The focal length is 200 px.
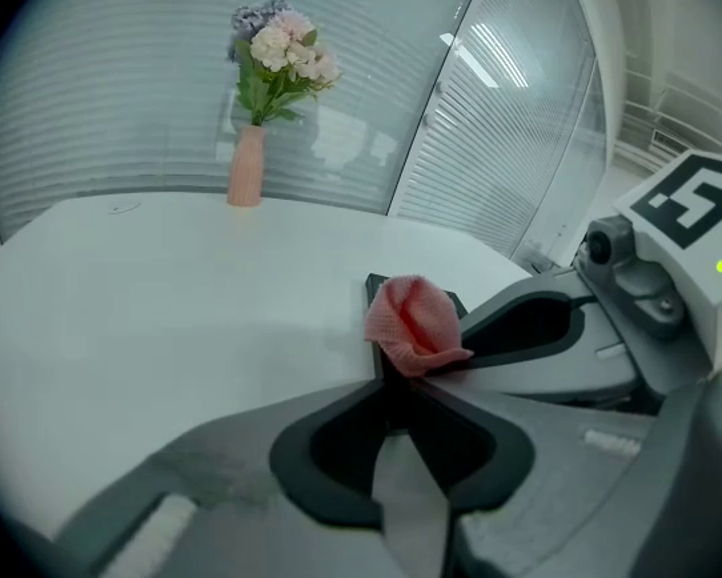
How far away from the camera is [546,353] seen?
2.69 inches

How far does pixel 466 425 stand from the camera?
2.20 inches

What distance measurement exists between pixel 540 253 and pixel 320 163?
1757 mm

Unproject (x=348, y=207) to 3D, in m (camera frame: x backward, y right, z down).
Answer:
(-0.479, -0.035, -0.204)

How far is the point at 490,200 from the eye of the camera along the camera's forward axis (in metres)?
0.669

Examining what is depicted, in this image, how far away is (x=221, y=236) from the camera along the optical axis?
0.701 feet

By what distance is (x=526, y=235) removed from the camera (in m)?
0.981

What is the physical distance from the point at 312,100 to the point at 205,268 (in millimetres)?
370

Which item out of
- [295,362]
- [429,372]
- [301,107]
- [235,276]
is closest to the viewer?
[429,372]

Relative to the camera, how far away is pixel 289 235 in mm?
263

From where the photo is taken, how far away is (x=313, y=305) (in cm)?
17.1

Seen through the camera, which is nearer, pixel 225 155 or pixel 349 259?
pixel 349 259

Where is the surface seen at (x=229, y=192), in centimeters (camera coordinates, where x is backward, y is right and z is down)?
(-28.2, -21.7, -15.2)

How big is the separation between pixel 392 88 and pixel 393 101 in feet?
0.101

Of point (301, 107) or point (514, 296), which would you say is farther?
point (301, 107)

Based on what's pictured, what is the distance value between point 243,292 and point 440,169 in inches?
23.17

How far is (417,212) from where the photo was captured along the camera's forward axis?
57.1cm

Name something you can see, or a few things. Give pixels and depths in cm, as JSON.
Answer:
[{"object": "cloth", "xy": [414, 324], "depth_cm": 9.7}]
